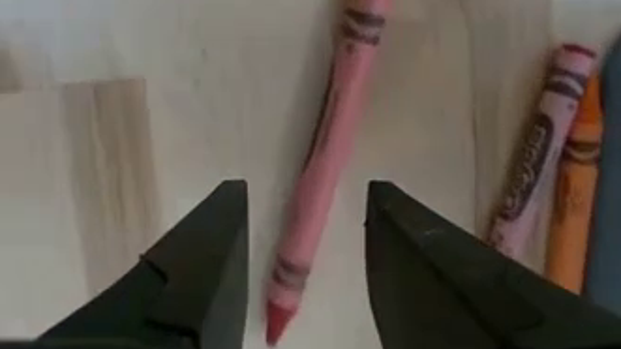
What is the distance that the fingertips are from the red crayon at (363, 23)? 0.050 m
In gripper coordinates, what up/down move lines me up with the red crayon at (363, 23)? up 0.026 m
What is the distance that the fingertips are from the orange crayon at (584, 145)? 0.087 m
